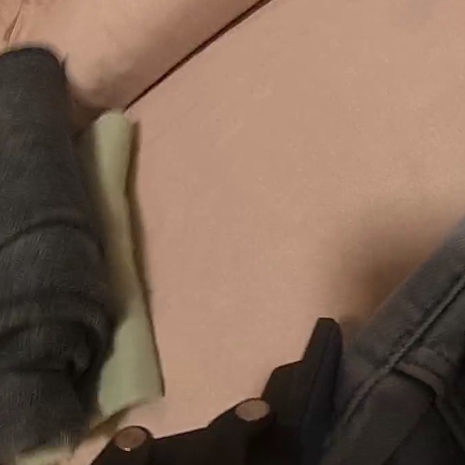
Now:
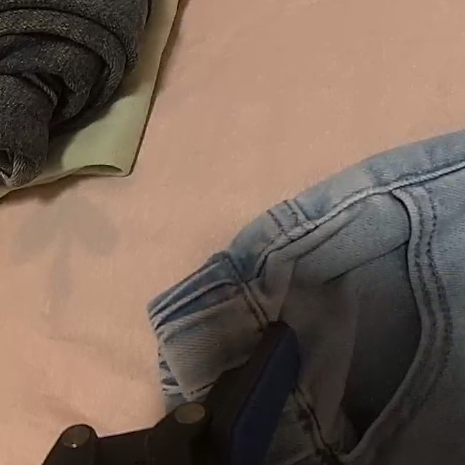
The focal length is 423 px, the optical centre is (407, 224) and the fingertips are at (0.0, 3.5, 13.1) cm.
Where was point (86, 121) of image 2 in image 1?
[101, 363]
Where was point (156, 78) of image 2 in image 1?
[142, 288]
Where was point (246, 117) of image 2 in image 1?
[225, 303]
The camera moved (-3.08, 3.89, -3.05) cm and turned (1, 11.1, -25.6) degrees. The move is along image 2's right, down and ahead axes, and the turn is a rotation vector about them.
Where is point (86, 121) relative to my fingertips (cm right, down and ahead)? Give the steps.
Same point in image 1: (101, 363)
Lens distortion: too large to triangulate
Depth by eye ≈ 13.9 cm
Right of the camera ≈ -13.8 cm
Down from the camera ≈ -4.5 cm
From the fingertips = (right, down, depth) - fingertips = (-13.8, -4.5, 13.9) - (0.0, 3.5, 13.1) = (-13.8, -8.0, 0.8) cm
Is that point where the fingertips would close? no
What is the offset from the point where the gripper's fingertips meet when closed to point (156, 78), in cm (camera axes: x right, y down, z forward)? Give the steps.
Same point in image 1: (142, 288)
Lens distortion: significant, but it mostly cancels in the depth
Without the rotation = (142, 288) rotated by (-1, -11.1, 25.6) degrees = (9, 146)
Shift in x = 9 - 156 = -147 px
Pixels from centre = 9 - 407 = -398 px
Depth = (focal length · move right - pixels from centre · move ahead) / shift = (423 · (-3.08) - (-398) · (-3.05)) / (-147) = (-1302.84 - 1213.9) / (-147) = -2516.74 / (-147) = 17.1 cm
Right of the camera ≈ -12.2 cm
Down from the camera ≈ -7.1 cm
From the fingertips = (right, down, depth) - fingertips = (-12.2, -7.1, 17.1) - (0.0, 3.5, 13.1) = (-12.2, -10.6, 4.0) cm
Is that point where the fingertips would close? no
